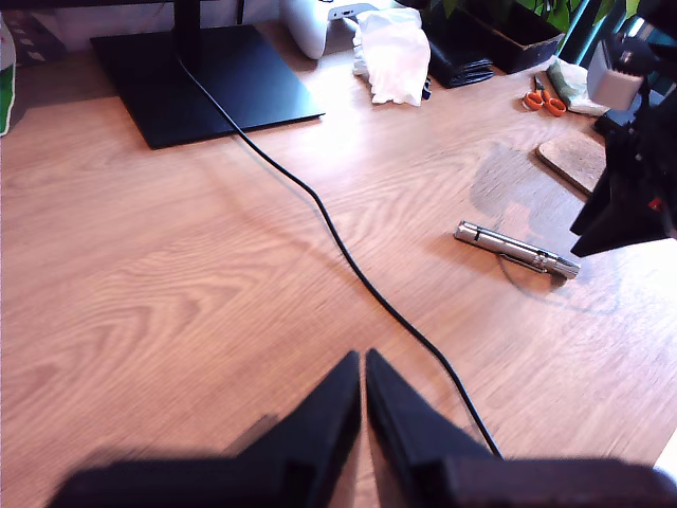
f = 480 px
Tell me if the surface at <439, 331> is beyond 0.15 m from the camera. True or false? True.
